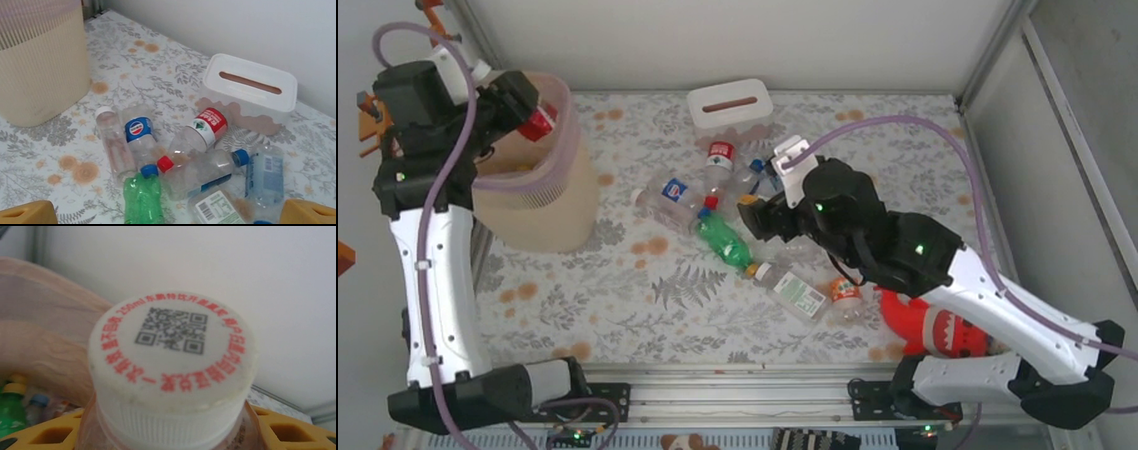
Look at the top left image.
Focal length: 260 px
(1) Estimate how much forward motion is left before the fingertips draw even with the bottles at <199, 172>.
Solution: 29cm
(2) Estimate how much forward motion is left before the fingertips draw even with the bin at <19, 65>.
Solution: 35cm
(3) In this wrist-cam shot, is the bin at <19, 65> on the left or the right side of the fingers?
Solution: left
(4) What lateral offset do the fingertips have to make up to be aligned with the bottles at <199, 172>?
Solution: right 6cm
